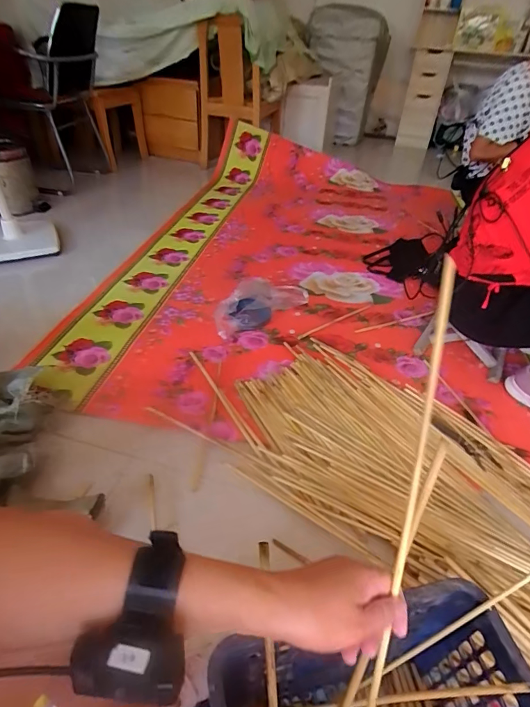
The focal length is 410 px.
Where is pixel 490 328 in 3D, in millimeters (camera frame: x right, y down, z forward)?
(584, -64, 1066)

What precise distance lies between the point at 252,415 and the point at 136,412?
0.31m

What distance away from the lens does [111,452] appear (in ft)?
3.29

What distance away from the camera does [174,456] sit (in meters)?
1.01

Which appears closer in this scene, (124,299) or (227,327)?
(227,327)

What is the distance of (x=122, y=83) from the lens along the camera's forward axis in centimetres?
210.6

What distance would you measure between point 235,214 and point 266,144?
0.68 m

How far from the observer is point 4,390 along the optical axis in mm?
1017

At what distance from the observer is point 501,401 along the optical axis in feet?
3.92

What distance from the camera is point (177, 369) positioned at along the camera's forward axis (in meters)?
1.24

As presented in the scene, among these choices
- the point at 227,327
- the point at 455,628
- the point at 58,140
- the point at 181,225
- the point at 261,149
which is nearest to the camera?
the point at 455,628

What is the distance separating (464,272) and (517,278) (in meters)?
0.13

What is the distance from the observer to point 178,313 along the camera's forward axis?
1.48m

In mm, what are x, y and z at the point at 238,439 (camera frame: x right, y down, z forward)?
(-68, 218, 1045)

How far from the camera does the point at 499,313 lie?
104.3 cm

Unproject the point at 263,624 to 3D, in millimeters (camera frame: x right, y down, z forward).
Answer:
(-1, 193, 293)

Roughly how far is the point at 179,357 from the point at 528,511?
0.99 metres

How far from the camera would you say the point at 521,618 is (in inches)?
28.60

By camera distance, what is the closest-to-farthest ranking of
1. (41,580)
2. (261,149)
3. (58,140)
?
(41,580) < (58,140) < (261,149)

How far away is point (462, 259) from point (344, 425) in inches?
21.41

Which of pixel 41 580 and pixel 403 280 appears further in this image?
pixel 403 280

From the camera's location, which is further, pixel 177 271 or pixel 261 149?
pixel 261 149

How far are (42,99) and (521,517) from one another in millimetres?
2479
